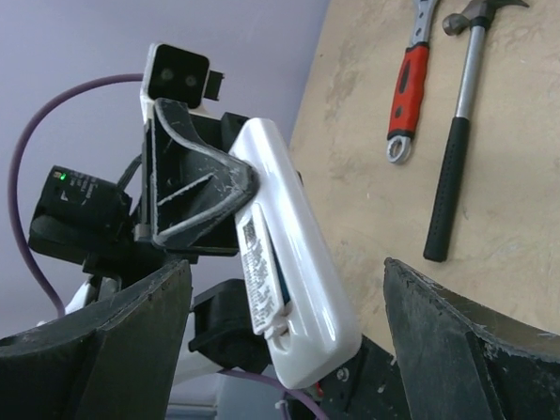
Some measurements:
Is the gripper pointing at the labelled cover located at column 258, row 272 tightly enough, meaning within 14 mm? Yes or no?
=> no
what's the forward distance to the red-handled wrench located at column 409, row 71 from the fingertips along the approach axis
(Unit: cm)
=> around 31.6 cm
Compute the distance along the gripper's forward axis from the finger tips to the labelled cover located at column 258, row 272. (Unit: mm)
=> around 19 mm
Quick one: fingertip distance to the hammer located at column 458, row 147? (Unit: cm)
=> around 25.9 cm
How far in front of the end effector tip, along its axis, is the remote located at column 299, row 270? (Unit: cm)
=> around 1.1 cm
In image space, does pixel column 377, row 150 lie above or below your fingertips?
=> above
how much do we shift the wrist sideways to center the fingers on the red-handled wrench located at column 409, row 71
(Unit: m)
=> right 0.130 m
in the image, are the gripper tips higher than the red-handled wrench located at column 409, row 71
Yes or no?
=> no
